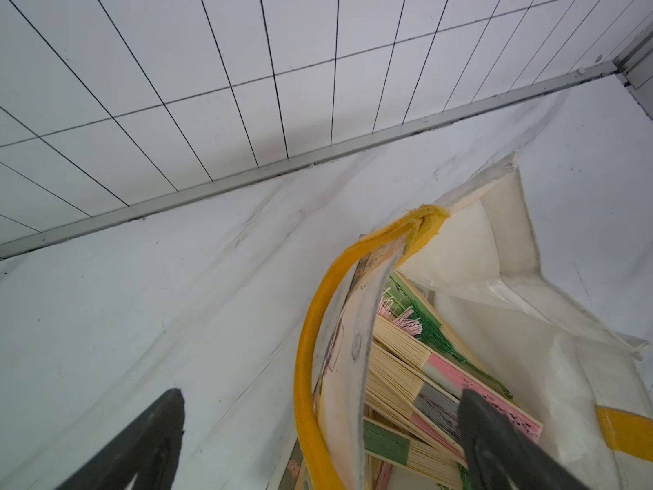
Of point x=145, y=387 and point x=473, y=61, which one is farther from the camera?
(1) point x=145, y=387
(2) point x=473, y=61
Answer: 2
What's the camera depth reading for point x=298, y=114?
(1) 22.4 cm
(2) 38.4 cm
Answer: 2
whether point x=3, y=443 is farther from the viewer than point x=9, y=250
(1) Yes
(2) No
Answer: 2
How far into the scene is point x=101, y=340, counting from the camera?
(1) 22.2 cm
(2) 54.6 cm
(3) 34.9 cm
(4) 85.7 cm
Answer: 3
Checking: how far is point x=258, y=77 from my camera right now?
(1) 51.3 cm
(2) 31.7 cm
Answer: 2
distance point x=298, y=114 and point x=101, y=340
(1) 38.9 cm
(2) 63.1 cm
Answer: 1
